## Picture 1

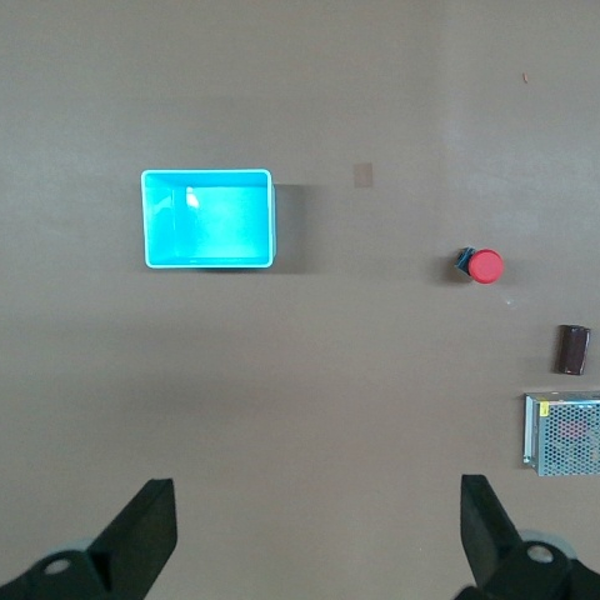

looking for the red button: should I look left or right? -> right
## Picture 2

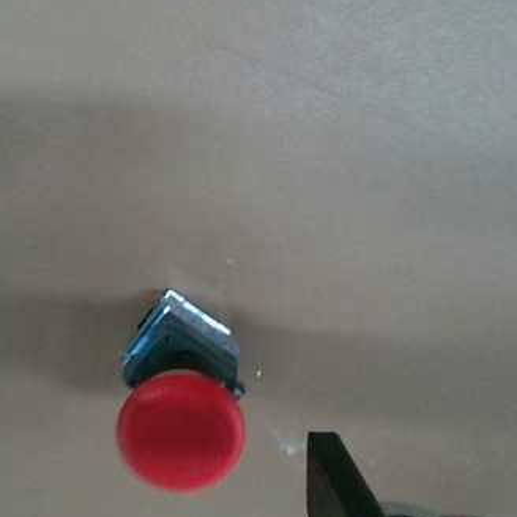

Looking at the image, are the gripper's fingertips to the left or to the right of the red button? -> left
